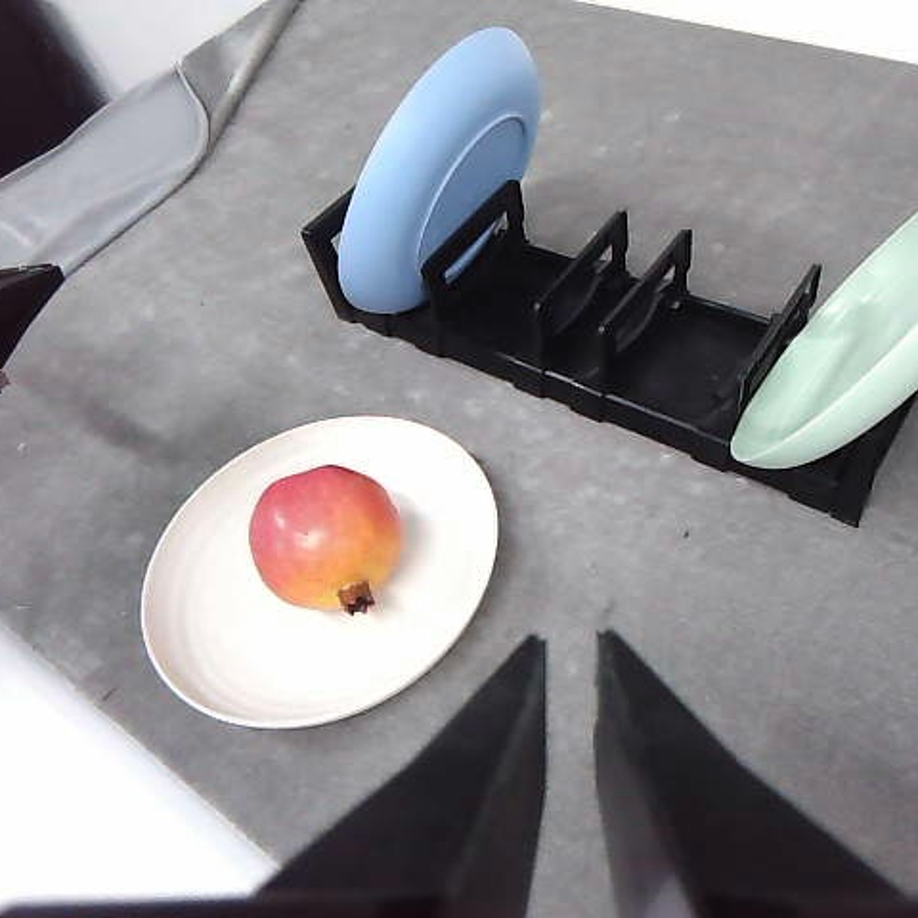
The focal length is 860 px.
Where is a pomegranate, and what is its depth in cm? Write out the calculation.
Pixel: (326, 524)
Edge pixels: (252, 513), (394, 561)
Span in pixels = √((394 − 252)² + (561 − 513)²) = 150 px
Real span ≈ 8.0 cm
Distance from the camera = focal length × real span ÷ span in pixels = 860 × 8.0 ÷ 150 = 45.9 cm
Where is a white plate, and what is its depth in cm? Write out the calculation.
Pixel: (249, 658)
Edge pixels: (150, 657), (489, 488)
Span in pixels = √((489 − 150)² + (657 − 488)²) = 379 px
Real span ≈ 20.2 cm
Distance from the camera = focal length × real span ÷ span in pixels = 860 × 20.2 ÷ 379 = 45.8 cm
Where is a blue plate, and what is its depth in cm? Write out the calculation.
Pixel: (458, 138)
Edge pixels: (342, 288), (529, 53)
Span in pixels = √((529 − 342)² + (288 − 53)²) = 300 px
Real span ≈ 18.6 cm
Distance from the camera = focal length × real span ÷ span in pixels = 860 × 18.6 ÷ 300 = 53.3 cm
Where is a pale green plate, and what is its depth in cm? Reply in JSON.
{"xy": [886, 358], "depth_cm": 36.2}
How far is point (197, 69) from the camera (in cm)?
91.0
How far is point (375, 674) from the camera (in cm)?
46.0
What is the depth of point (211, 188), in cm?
78.1
